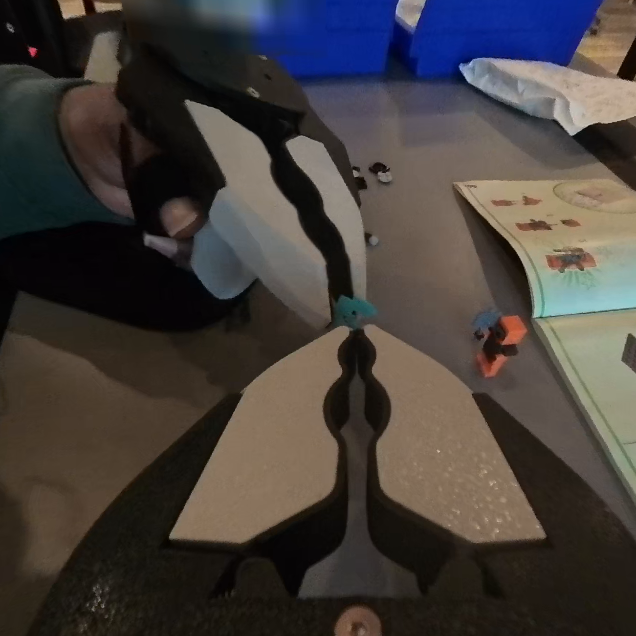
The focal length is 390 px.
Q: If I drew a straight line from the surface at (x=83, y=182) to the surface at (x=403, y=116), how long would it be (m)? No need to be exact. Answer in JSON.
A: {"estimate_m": 0.40}
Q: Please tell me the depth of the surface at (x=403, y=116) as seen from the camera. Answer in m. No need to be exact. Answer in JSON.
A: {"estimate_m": 0.50}
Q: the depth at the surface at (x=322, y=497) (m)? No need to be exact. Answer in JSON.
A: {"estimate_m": 0.07}
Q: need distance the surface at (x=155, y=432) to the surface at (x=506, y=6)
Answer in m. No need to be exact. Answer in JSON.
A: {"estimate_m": 0.65}
